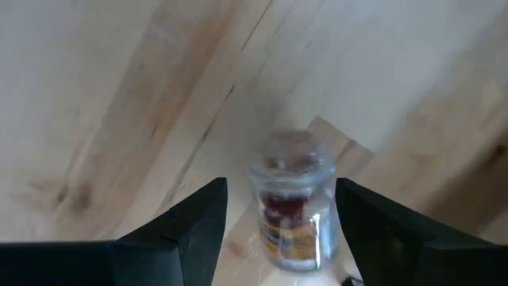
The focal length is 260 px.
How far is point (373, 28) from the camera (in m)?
0.119
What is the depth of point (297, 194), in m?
0.116
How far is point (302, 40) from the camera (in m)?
0.117
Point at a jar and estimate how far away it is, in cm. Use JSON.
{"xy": [305, 211], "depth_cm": 11.8}
